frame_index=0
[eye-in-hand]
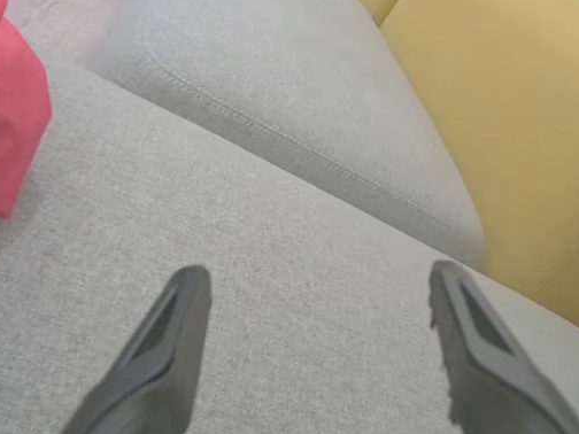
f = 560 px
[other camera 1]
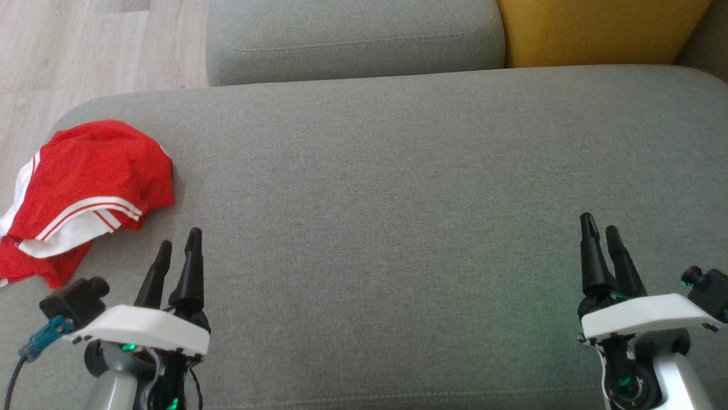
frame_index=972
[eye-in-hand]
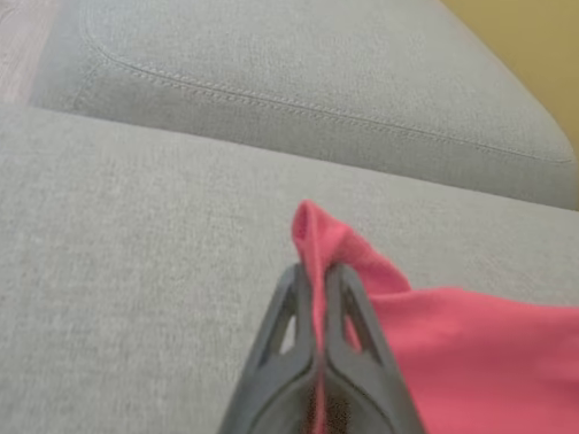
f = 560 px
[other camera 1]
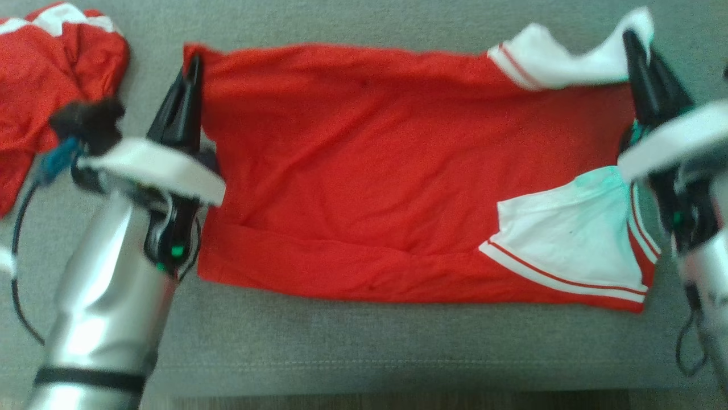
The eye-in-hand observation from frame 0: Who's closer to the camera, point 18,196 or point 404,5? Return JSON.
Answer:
{"value": "point 18,196"}
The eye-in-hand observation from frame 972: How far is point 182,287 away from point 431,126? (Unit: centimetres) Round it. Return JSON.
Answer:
{"value_cm": 38}
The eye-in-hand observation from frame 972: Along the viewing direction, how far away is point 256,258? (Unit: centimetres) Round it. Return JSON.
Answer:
{"value_cm": 24}
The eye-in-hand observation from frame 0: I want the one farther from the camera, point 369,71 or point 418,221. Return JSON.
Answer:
{"value": "point 369,71"}
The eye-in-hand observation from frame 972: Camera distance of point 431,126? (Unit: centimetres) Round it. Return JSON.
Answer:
{"value_cm": 53}
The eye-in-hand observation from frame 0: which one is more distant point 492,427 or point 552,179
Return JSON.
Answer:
{"value": "point 552,179"}
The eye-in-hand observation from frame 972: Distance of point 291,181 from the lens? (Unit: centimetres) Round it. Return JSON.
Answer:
{"value_cm": 31}
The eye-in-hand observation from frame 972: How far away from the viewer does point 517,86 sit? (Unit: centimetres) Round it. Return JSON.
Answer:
{"value_cm": 67}
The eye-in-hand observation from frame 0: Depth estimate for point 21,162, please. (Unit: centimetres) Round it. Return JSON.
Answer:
{"value_cm": 26}
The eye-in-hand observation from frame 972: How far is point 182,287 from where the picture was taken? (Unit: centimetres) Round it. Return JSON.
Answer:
{"value_cm": 21}
